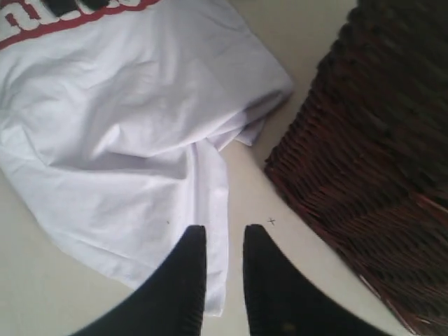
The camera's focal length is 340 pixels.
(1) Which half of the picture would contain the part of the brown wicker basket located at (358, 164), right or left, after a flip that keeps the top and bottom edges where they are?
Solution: left
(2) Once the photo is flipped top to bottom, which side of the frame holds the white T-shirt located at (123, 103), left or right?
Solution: left
